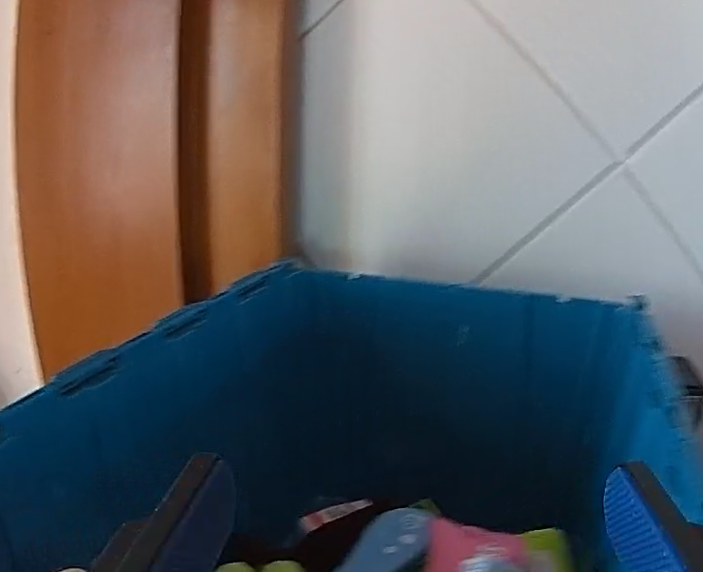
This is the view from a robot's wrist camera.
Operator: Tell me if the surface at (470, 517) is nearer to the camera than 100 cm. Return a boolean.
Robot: True
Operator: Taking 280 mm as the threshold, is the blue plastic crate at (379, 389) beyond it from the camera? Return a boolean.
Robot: True
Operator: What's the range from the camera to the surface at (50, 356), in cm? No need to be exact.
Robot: Approx. 82 cm
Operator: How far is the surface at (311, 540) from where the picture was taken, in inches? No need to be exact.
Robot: Approx. 22 in
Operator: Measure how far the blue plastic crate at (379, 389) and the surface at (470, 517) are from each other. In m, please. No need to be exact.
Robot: Approx. 0.19 m
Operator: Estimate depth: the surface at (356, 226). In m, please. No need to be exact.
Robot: Approx. 0.80 m
